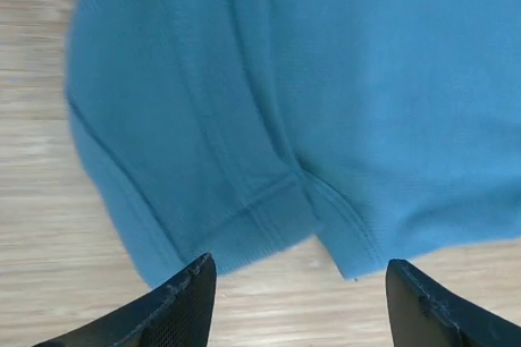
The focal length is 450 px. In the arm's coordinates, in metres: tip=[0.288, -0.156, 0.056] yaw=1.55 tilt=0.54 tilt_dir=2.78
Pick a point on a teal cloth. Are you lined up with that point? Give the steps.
Teal cloth: pixel (387, 98)
Going straight down, the gripper lands at: (286, 224)
Offset right in the image ≈ 0.043 m
Offset up in the image ≈ 0.050 m
Image right, in the arm's axes = (cos(yaw), sin(yaw)) = (cos(1.55), sin(1.55)) = (0.021, 1.000)
Image up, in the arm's axes = (-sin(yaw), cos(yaw)) = (-1.000, 0.021)
Move = offset right · image right + offset up · image up = 0.043 · (0.021, 1.000) + 0.050 · (-1.000, 0.021) = (-0.049, 0.044) m
Target = tip + move = (0.288, -0.156) + (-0.049, 0.044) = (0.239, -0.112) m
Distance to move = √((-0.049)² + 0.044²) = 0.066 m
Lined up (within 0.02 m)? 0.066 ≥ 0.02, so no
